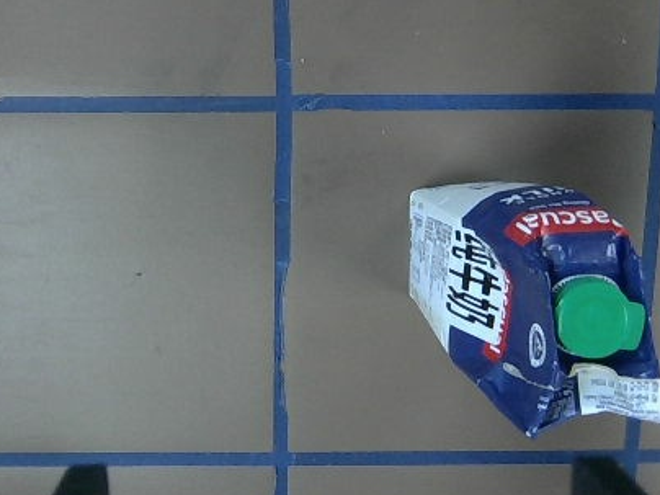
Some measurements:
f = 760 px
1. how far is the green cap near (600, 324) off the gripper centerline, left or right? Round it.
It comes to 0.12m to the right.
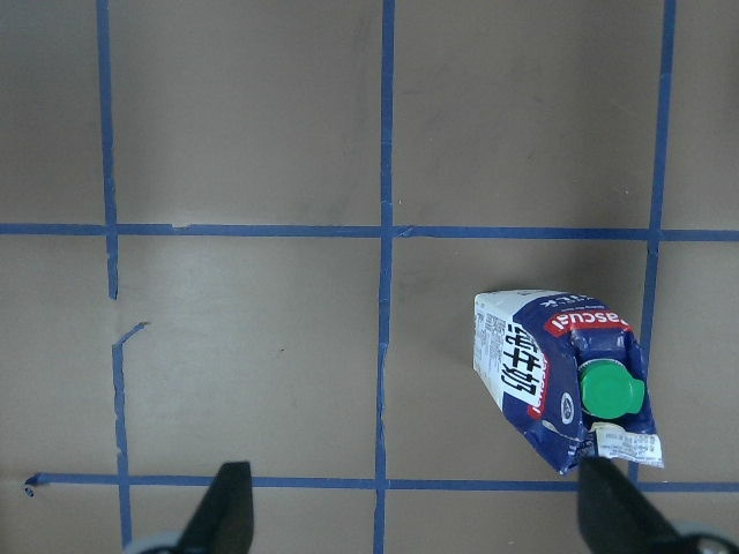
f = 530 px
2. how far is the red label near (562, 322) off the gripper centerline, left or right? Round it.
It comes to 0.10m to the right.
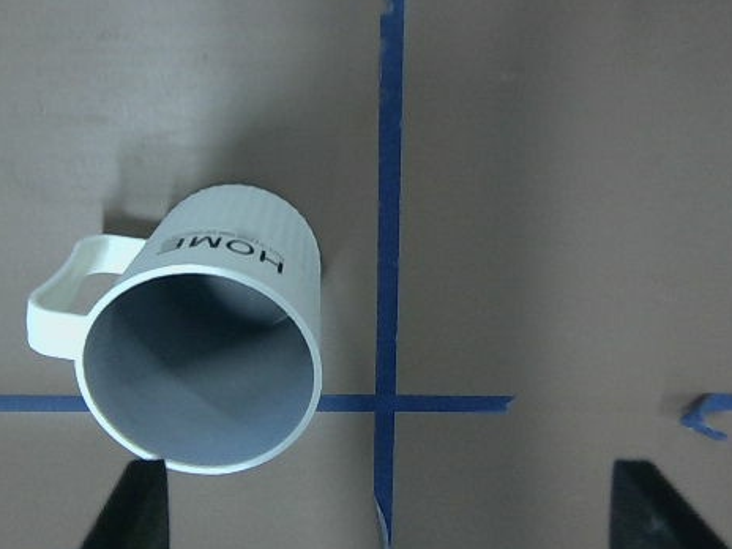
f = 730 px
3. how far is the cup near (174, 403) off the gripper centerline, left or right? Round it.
It comes to 0.07m to the left.
